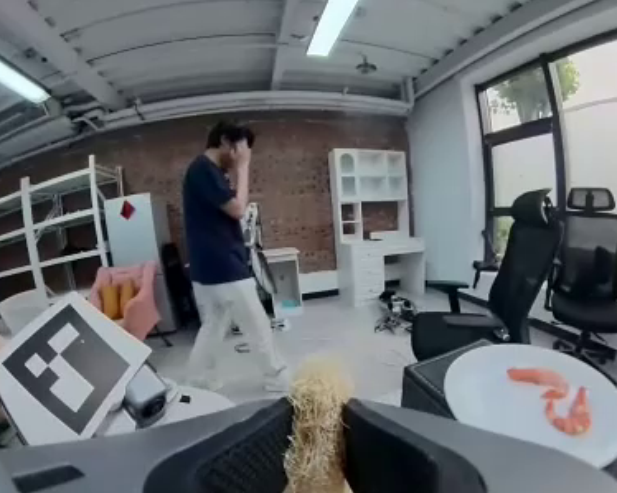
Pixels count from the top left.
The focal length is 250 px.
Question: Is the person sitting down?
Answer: No, the person is upright on their feet.

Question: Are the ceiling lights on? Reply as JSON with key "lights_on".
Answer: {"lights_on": true}

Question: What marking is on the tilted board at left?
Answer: A black-and-white square fiducial marker

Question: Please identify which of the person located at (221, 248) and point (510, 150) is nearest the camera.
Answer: The person located at (221, 248).

